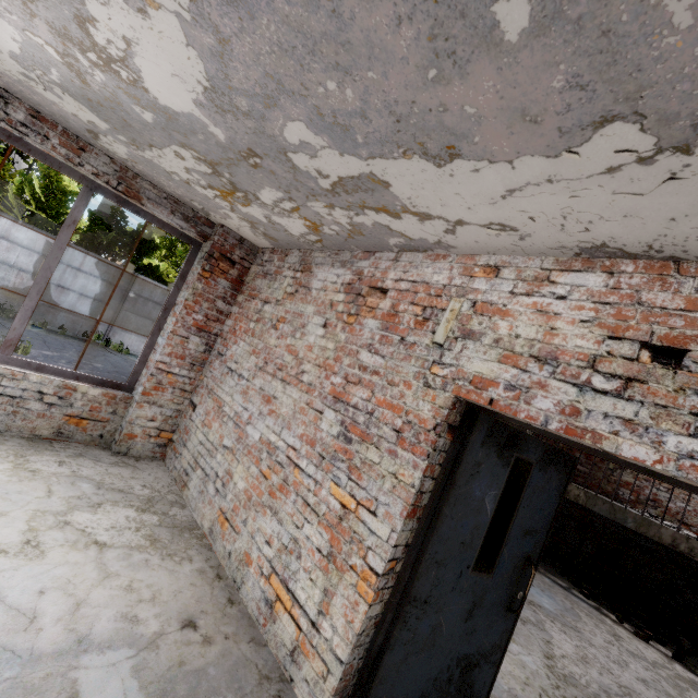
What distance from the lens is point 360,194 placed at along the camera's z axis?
238 cm

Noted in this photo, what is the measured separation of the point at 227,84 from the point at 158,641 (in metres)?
3.35

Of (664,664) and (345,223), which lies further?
(664,664)

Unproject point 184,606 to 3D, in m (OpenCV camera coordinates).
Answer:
(-1.21, 1.90, 2.58)

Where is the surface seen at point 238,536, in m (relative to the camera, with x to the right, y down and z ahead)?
(-1.01, 1.70, 3.17)

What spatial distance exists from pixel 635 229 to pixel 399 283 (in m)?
1.57

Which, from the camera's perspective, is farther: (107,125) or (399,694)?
(107,125)

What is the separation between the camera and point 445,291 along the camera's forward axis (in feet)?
8.46

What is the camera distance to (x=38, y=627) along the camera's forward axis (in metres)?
2.02

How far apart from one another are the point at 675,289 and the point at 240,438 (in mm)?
3583

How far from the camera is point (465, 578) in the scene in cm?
250

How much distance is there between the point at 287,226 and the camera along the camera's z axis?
361 centimetres

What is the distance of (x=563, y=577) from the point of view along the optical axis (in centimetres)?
714

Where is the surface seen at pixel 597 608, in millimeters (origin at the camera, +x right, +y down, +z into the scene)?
(4427, 4621, 6227)

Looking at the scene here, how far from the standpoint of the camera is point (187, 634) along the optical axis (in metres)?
2.37

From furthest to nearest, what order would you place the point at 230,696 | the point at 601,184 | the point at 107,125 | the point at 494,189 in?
the point at 107,125 > the point at 230,696 > the point at 494,189 > the point at 601,184

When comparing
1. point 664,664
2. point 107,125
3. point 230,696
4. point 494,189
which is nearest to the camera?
point 494,189

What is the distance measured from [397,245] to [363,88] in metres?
1.49

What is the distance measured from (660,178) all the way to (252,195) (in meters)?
2.89

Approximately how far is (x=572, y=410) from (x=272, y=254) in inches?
153

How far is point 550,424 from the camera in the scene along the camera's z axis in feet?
6.06

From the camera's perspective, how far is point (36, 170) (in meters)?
16.8
